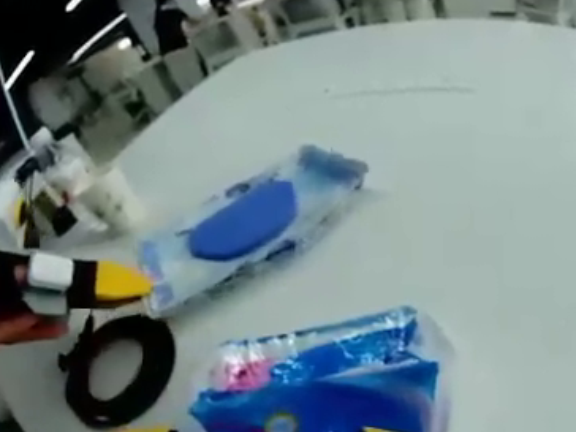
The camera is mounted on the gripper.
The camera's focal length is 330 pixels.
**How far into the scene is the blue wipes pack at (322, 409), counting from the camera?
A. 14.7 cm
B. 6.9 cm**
A

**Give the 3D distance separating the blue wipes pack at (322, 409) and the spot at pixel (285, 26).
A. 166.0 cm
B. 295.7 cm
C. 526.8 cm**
B

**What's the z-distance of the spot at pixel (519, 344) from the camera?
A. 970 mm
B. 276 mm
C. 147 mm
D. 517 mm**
C

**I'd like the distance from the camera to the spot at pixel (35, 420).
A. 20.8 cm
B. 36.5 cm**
A

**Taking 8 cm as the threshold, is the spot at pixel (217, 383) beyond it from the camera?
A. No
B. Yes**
B

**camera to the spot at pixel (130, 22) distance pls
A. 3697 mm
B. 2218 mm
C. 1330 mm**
A

